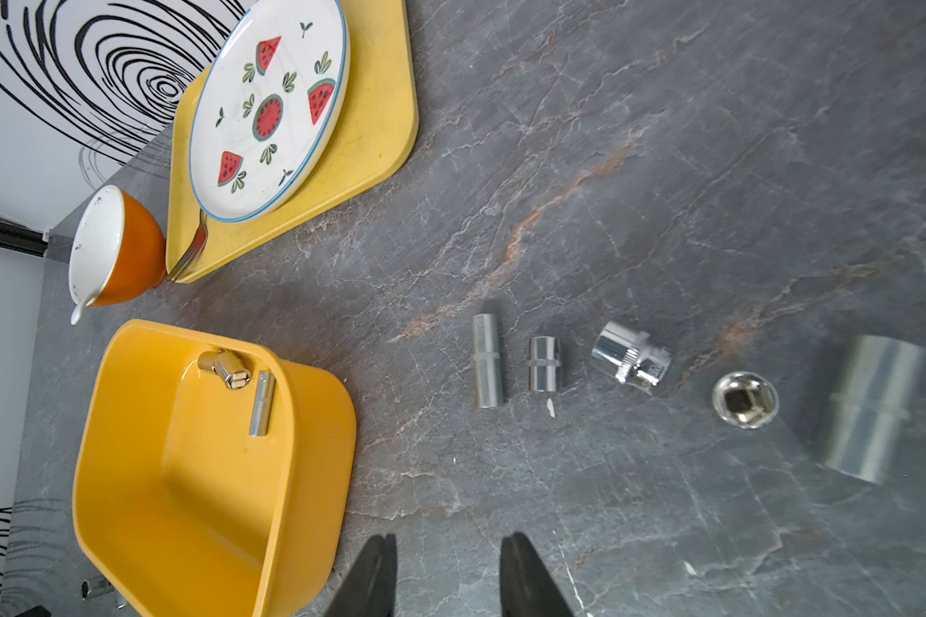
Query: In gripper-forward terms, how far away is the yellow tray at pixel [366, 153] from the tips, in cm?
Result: 25.1
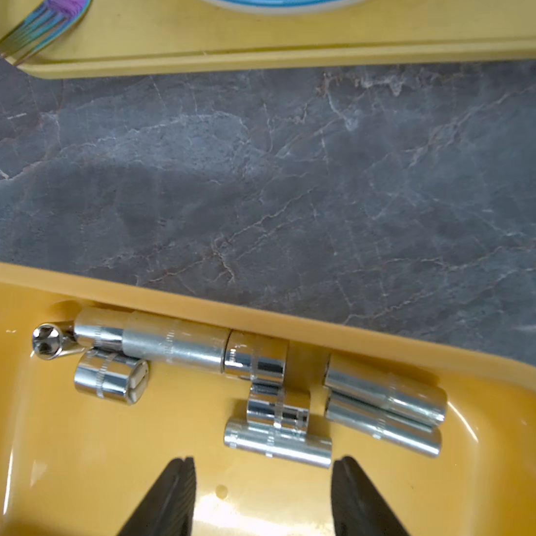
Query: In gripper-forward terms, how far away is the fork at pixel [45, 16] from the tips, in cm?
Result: 14.5
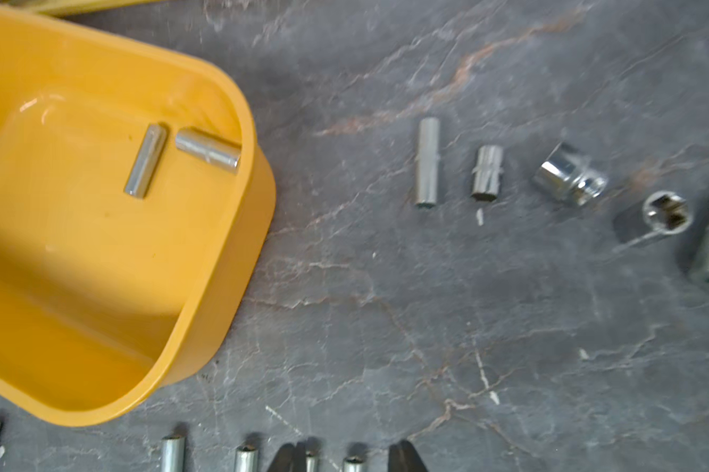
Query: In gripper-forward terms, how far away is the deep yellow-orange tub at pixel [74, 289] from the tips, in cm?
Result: 13.3
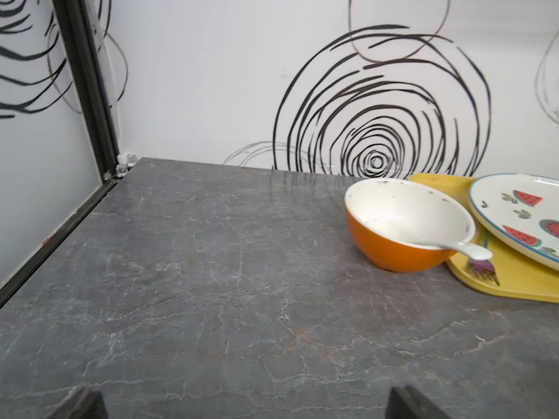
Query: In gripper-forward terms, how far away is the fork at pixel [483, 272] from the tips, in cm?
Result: 18.9
